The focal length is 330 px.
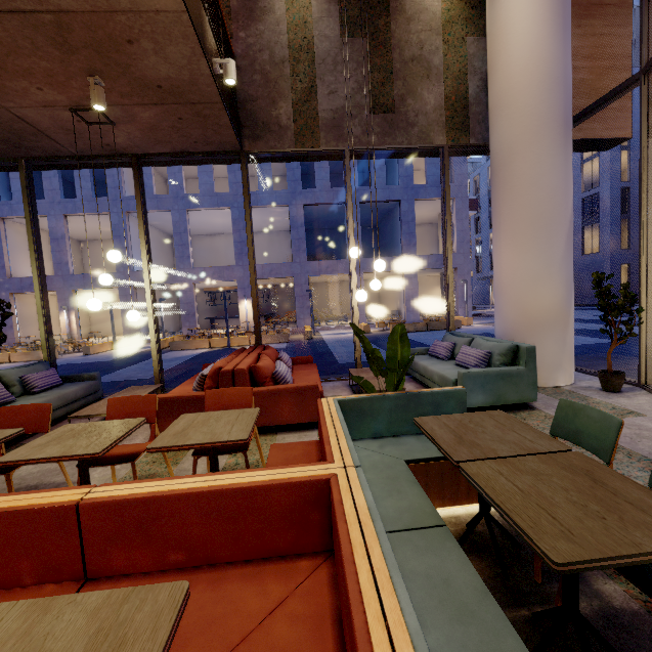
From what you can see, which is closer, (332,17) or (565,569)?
(565,569)

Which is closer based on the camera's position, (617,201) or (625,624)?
(625,624)

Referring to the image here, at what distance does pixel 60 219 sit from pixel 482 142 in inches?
1027

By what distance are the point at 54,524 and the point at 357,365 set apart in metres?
5.57

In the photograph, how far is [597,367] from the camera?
6383 millimetres

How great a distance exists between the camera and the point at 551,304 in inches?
206

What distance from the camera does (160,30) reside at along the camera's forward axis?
3.49m

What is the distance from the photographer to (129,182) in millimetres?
23029

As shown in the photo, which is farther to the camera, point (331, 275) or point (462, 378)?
point (331, 275)

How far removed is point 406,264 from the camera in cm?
2381

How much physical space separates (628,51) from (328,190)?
1787cm

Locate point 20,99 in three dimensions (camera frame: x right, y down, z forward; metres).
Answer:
(-4.12, -3.05, 4.44)

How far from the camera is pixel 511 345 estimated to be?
4526mm

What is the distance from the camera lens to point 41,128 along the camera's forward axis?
202 inches

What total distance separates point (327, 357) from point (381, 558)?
11.0 meters

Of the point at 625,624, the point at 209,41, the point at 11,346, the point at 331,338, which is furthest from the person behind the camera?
the point at 11,346

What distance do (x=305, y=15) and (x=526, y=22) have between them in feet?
12.6

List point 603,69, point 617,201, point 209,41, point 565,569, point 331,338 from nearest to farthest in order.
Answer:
point 565,569, point 209,41, point 603,69, point 331,338, point 617,201

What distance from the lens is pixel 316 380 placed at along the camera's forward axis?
491 cm

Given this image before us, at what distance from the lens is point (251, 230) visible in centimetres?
638

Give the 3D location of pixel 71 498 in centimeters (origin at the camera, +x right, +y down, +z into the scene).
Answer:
(-116, 79, 149)

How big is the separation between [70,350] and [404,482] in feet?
83.5

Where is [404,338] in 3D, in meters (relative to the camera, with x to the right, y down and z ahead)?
(0.72, 0.11, 3.00)
